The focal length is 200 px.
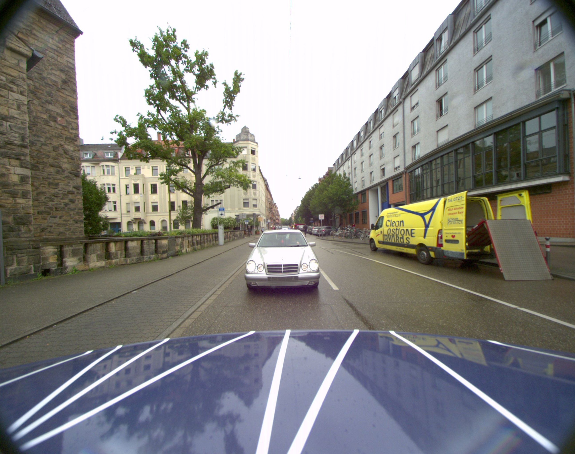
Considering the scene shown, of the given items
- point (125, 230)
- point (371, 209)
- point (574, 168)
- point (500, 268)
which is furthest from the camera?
point (125, 230)

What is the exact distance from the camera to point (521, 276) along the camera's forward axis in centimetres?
530

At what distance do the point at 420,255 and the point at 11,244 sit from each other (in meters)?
13.0

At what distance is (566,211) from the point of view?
33.4ft

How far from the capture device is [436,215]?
23.2ft

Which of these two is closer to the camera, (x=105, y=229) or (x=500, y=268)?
(x=500, y=268)

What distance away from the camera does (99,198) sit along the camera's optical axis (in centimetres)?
1305

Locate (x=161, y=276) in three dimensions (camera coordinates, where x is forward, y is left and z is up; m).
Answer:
(6.81, 4.28, -1.61)

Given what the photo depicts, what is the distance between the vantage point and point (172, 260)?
1023 cm

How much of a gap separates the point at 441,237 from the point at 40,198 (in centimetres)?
1530

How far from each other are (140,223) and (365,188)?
43883 millimetres

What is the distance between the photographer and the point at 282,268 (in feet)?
14.3

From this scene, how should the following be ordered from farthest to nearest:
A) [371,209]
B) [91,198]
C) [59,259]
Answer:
1. [371,209]
2. [91,198]
3. [59,259]

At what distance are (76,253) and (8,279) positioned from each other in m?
1.48

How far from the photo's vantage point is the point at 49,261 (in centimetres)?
625

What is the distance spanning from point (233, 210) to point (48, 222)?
3236cm

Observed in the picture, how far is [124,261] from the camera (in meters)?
8.12

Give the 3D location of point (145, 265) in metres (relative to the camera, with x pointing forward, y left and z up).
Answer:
(8.76, 6.19, -1.57)

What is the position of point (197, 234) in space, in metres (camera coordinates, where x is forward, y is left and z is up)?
(14.37, 6.52, -0.37)

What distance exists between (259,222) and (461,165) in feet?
106

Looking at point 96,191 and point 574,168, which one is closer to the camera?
point 574,168

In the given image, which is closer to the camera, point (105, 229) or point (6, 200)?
point (6, 200)

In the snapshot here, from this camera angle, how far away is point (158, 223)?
133 ft
